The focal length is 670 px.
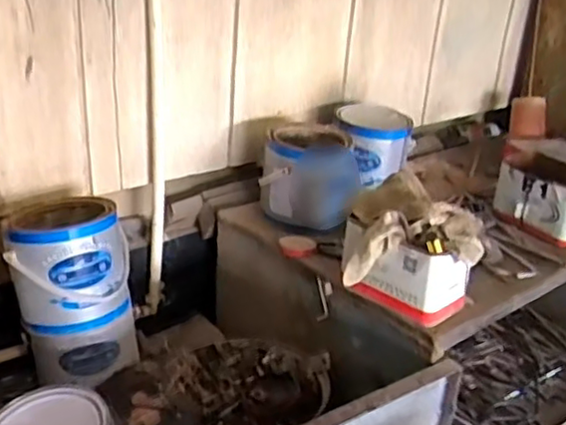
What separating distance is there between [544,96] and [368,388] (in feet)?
3.562

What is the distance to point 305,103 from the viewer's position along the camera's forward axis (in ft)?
4.512

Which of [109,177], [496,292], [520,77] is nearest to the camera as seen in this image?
[496,292]

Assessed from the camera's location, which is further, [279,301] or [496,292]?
[279,301]

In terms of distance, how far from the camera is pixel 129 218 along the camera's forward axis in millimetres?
1269

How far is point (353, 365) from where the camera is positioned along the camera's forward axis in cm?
104.5

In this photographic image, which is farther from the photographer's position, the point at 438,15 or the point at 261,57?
the point at 438,15

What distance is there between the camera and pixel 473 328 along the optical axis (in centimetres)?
96.1

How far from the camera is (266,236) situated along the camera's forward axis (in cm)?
114.0

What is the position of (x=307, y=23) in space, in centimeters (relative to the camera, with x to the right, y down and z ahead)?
(4.7, -36.6, 129.9)

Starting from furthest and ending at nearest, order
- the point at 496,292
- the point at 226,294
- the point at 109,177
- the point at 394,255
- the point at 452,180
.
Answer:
the point at 452,180
the point at 226,294
the point at 109,177
the point at 496,292
the point at 394,255

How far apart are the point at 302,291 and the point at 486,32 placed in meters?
0.957

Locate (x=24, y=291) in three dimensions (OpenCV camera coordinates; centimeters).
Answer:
(-35.9, 11.0, 94.0)

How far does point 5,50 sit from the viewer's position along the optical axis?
0.971m

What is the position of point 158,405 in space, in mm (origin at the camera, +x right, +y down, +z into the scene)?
(-175, 273, 954)

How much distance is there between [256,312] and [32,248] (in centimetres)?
45.2

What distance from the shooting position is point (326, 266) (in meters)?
1.049

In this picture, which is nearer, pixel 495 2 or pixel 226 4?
pixel 226 4

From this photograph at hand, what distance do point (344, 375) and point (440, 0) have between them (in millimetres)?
910

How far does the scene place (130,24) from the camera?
1.074 m

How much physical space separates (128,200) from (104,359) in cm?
34.6

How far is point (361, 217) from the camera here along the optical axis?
979 millimetres

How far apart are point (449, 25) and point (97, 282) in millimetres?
1053
